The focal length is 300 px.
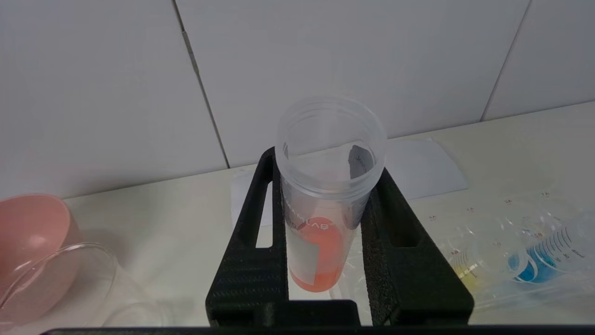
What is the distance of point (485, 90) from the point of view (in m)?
0.433

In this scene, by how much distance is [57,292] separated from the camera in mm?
290

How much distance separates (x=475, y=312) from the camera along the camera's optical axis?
27.4 centimetres

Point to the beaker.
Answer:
(79,283)

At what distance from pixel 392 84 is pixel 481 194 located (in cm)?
17.8

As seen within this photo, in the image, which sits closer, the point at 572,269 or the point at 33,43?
the point at 572,269

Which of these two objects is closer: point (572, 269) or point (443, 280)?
point (443, 280)

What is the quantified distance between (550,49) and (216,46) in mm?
444

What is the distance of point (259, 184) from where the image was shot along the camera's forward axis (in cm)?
10.5

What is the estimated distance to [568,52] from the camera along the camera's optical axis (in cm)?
41.6

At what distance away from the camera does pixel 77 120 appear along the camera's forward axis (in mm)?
355

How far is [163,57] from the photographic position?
1.067ft

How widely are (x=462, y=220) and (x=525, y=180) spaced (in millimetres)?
113

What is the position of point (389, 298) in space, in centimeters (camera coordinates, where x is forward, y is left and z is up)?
(7.0, -2.2, -3.1)

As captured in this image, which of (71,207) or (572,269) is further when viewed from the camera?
(71,207)

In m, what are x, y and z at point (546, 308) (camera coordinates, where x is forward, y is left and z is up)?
(0.271, -0.230, -0.131)

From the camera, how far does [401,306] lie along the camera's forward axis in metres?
0.063

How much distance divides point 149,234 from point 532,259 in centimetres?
39.7
